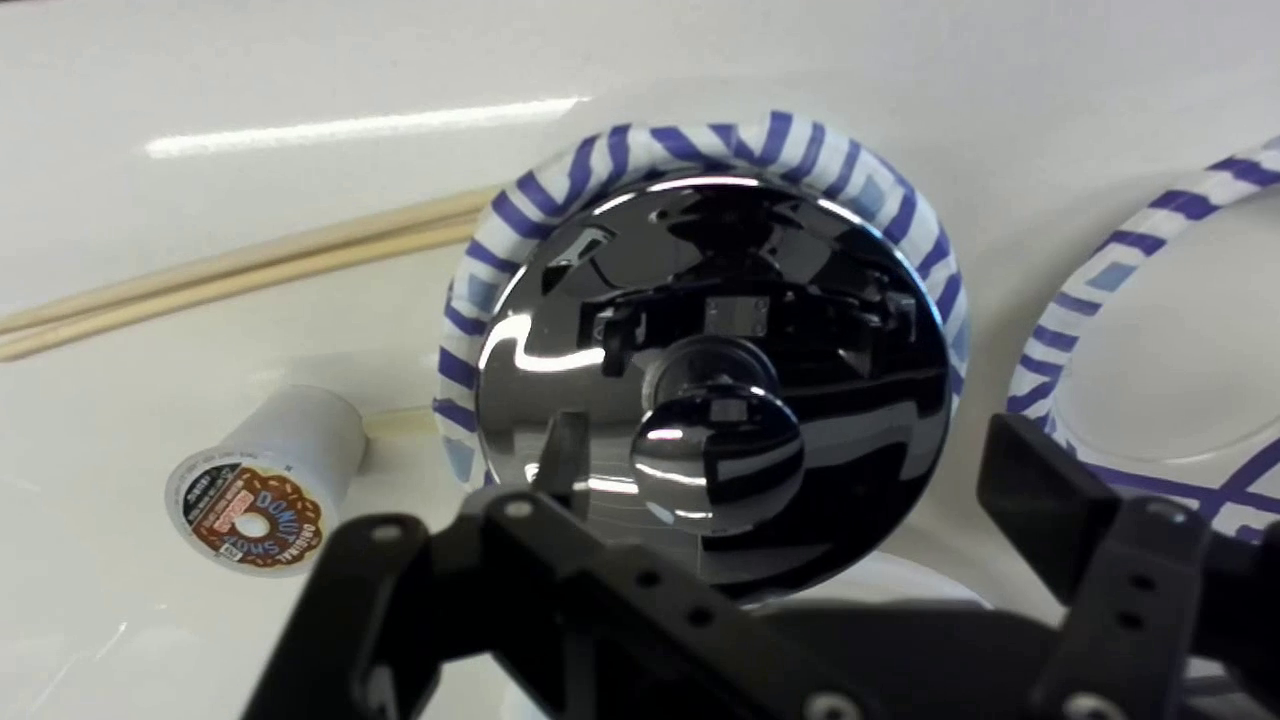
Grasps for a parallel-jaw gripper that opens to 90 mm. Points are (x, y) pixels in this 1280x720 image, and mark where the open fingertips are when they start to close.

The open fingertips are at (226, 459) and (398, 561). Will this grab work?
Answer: No

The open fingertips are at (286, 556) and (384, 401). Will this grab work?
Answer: Yes

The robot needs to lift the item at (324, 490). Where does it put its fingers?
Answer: [[186, 403], [373, 511]]

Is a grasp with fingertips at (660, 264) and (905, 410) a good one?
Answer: No

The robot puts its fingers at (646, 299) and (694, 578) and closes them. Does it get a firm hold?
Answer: Yes

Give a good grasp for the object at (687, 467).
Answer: [[591, 460], [835, 416]]

